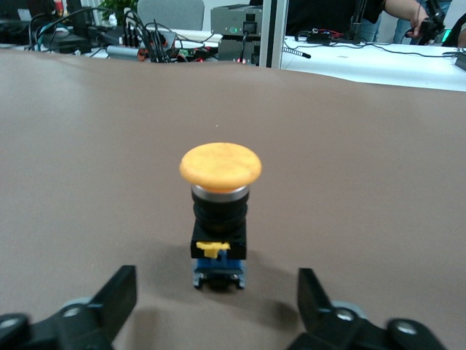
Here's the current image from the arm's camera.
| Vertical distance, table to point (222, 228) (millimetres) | 43 |
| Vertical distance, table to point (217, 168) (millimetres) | 78 |
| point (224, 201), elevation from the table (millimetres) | 62 |
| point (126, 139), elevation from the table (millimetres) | 0 |
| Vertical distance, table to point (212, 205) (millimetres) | 60 |
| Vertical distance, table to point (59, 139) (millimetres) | 0 |
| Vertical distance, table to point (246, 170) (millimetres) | 78 |
